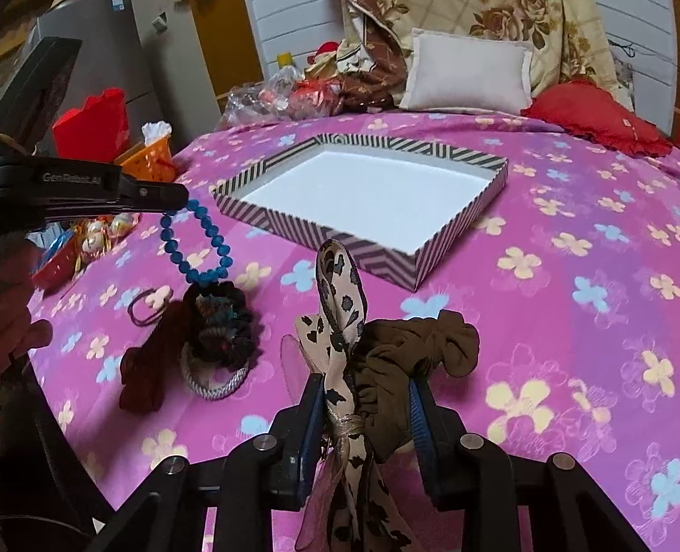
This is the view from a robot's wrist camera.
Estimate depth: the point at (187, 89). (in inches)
54.2
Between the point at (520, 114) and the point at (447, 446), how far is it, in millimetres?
945
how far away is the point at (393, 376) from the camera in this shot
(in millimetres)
113
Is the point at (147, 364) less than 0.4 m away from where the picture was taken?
yes
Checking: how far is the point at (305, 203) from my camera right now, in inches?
15.0
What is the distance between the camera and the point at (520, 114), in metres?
0.692
